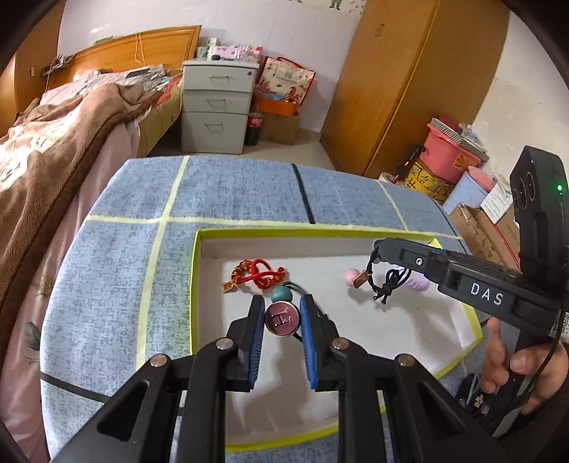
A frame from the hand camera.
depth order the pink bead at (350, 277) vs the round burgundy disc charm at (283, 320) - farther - the pink bead
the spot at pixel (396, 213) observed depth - 29.8cm
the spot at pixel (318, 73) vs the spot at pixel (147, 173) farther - the spot at pixel (318, 73)
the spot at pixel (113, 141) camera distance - 41.3cm
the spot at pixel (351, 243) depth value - 20.7cm
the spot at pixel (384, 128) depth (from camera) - 84.4cm
